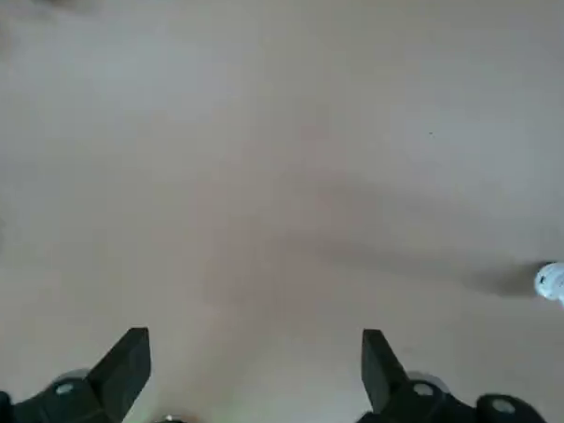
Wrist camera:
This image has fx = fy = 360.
### Estimate depth: the bottle near column 556, row 282. Roughly is fine. Reply in plain English.
The estimated depth of the bottle near column 556, row 282 from the camera is 61 cm.

### is the spot at column 60, row 11 nearer to camera compared to the spot at column 309, row 330
Yes or no?
Yes.

### The spot at column 213, row 195 is how far from the camera? Roughly is fine. Reply in plain English.
The distance between the lens and the spot at column 213, row 195 is 59 cm.

### Estimate how far from the lens the spot at column 371, row 84 is. Roughly is fine. Reply in plain English.
The spot at column 371, row 84 lies at roughly 57 cm from the camera.

### The spot at column 412, row 165 is how far from the camera? Roughly is fine. Reply in plain English.
From the viewpoint of this photo, the spot at column 412, row 165 is 60 cm away.

